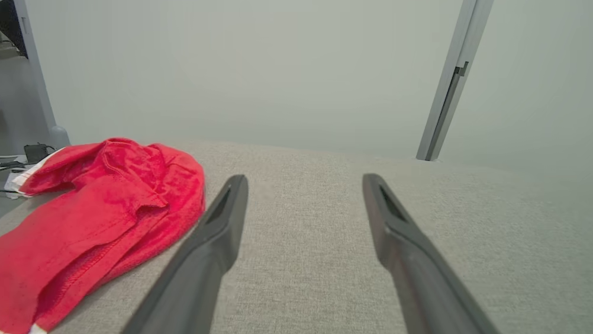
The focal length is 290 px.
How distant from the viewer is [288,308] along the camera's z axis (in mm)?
216

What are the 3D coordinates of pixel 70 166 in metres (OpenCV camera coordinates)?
(-0.247, 0.000, 0.322)

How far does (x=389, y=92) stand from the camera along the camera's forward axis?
28.07 inches

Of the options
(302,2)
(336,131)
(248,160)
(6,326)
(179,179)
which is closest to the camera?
(6,326)

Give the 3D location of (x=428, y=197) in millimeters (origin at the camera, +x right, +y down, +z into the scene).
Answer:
(167, 38, 357)

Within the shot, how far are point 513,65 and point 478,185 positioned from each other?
47.6 centimetres

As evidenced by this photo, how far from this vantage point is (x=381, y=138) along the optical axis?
0.772 m

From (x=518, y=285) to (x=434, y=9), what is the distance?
0.613 meters

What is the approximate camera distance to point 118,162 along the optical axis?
308mm

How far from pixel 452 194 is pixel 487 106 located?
0.497 metres

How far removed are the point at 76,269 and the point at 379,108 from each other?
68.0 centimetres

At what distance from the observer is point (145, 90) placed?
74.3 cm

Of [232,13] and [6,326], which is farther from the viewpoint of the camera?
[232,13]

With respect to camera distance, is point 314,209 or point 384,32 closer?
point 314,209

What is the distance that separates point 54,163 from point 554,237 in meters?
0.549

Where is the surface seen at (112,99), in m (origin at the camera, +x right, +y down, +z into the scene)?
(-0.476, -0.175, 0.758)

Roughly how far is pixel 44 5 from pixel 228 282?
823mm

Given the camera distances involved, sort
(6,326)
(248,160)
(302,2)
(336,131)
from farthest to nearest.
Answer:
(336,131), (302,2), (248,160), (6,326)

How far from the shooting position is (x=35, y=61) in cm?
71.5

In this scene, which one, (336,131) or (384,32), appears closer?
(384,32)

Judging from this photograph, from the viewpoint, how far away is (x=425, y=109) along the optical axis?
2.393 ft

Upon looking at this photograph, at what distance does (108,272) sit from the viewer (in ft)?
0.724

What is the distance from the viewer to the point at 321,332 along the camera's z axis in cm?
20.2
